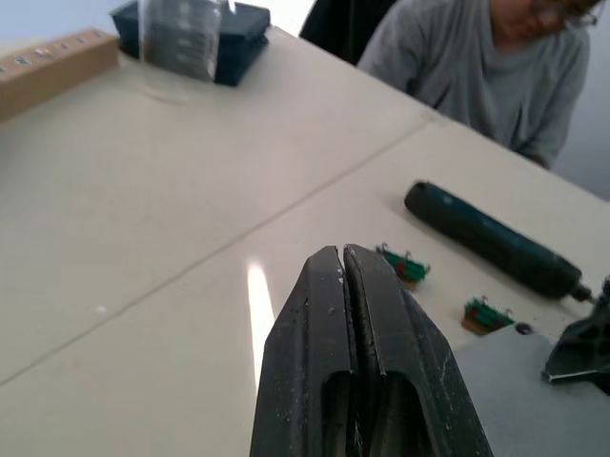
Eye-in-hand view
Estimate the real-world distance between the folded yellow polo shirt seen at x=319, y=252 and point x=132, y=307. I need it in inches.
not found
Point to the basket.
not found
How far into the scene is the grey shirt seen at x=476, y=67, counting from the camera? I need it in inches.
~32.1 inches
